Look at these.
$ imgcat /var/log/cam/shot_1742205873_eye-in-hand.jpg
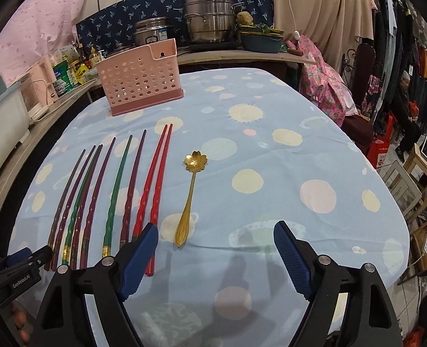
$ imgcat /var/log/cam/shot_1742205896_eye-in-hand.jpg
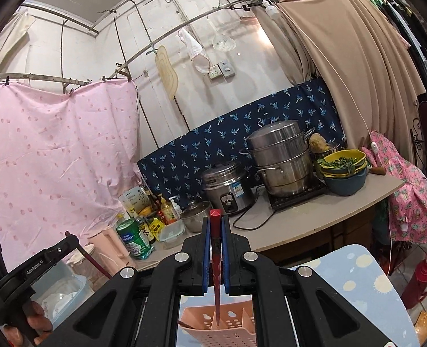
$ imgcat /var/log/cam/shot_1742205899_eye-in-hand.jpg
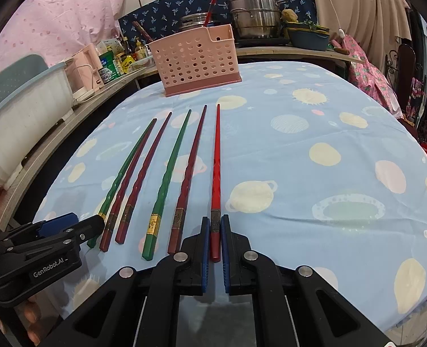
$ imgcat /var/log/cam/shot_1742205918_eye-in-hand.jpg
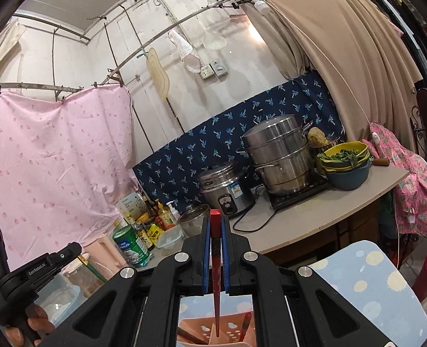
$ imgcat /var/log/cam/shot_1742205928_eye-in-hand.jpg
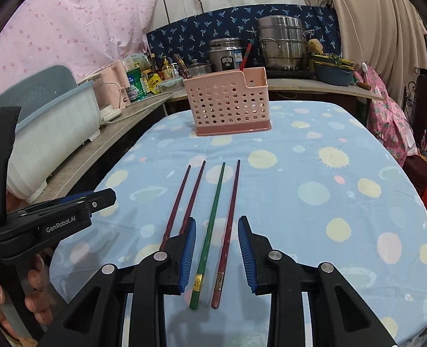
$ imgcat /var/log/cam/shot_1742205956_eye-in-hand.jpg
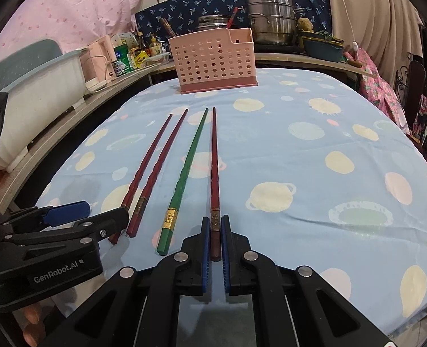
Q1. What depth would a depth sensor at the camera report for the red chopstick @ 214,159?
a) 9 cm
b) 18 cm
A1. b

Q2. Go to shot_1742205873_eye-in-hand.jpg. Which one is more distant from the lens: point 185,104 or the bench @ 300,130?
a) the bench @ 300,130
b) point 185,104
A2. b

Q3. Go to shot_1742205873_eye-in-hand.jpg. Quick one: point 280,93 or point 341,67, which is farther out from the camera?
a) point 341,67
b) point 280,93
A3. a

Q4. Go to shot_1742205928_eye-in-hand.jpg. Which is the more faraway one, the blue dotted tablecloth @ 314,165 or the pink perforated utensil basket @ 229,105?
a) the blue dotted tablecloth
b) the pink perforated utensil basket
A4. b

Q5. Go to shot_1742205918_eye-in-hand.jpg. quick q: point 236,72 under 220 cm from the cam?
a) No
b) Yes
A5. b

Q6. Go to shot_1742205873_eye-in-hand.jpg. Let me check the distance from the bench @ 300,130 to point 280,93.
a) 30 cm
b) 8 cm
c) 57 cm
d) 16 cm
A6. d

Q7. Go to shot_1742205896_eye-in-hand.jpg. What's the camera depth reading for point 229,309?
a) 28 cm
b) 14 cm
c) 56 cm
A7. a

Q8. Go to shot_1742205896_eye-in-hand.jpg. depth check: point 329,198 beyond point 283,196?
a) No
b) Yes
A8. a

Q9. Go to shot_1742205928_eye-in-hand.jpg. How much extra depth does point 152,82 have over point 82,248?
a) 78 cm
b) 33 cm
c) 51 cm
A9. a

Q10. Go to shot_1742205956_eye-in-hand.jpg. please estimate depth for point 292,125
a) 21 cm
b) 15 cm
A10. a

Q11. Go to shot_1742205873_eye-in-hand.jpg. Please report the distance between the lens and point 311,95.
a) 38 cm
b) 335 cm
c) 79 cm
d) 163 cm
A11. c

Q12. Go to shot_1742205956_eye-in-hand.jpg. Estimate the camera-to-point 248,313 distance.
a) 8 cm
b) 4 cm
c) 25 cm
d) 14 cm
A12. a

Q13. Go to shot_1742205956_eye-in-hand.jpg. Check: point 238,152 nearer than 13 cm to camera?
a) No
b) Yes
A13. a

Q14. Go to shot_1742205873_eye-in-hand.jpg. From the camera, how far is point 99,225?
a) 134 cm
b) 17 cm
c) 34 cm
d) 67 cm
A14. b

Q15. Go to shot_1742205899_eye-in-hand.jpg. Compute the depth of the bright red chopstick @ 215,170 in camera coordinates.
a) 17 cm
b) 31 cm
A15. a

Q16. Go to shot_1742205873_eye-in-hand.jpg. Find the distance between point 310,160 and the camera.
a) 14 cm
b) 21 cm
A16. b

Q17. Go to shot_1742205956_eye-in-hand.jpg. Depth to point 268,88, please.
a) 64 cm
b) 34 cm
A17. b

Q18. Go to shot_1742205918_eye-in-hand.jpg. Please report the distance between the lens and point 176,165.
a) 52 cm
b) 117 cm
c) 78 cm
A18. b

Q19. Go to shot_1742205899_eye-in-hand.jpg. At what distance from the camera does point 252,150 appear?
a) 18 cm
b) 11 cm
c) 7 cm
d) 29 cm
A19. a

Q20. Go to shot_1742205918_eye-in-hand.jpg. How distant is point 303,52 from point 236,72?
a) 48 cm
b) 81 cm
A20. a

